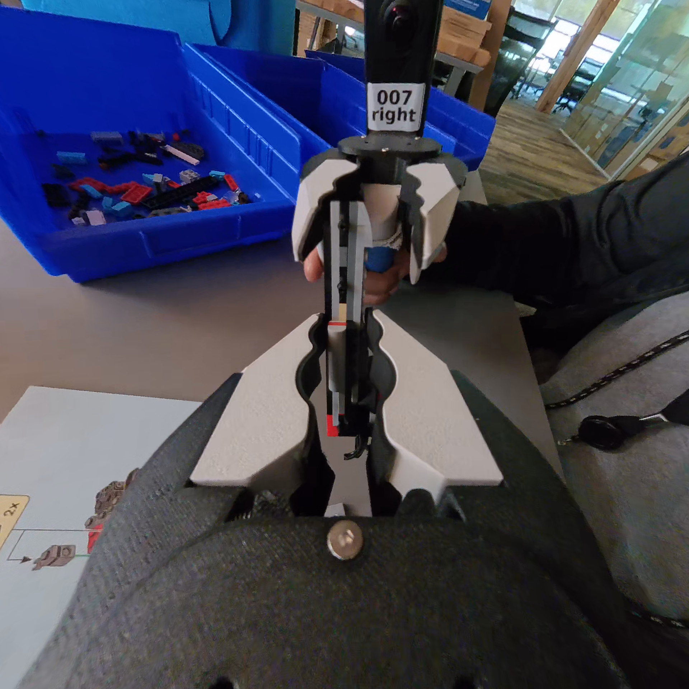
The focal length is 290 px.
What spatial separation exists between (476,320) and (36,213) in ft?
1.343

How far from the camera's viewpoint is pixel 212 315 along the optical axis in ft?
0.806

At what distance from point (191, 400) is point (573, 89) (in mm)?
7574

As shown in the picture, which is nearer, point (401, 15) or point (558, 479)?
point (558, 479)

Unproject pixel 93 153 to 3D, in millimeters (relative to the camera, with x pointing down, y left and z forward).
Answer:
(-224, 294, 339)

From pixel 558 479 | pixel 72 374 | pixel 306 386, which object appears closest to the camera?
pixel 558 479

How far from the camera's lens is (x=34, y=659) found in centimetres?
11.9

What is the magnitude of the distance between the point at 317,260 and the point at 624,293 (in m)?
0.340

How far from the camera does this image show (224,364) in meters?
0.221

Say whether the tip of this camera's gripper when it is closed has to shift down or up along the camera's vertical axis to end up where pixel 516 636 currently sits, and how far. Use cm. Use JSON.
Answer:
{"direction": "down", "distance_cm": 5.7}

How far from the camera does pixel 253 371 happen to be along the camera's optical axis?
0.308 feet

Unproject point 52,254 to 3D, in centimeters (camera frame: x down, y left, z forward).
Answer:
(-6.0, 19.5, 19.2)

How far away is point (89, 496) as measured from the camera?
6.10 inches

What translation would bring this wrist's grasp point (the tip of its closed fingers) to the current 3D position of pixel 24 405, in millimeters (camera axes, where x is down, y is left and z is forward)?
(53, 192, 21)

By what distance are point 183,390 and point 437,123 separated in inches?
26.41

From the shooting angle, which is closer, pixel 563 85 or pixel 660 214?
pixel 660 214

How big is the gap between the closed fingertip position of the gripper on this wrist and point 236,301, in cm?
14.9

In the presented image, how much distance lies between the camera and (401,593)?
4.4 centimetres

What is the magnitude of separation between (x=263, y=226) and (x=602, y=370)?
36.7 centimetres

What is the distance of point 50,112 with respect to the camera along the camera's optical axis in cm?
33.0

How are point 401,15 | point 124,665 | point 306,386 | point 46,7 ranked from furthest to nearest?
point 46,7
point 401,15
point 306,386
point 124,665

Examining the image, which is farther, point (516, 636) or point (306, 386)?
point (306, 386)

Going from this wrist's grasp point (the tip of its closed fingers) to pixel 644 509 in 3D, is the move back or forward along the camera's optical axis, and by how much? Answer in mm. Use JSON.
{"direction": "forward", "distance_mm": 71}

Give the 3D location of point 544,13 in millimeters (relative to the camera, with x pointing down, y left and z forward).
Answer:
(-5096, -3076, 4445)

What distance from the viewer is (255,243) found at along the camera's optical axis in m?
0.305

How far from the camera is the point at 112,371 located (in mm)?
198

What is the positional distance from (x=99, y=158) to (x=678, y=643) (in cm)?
65.1
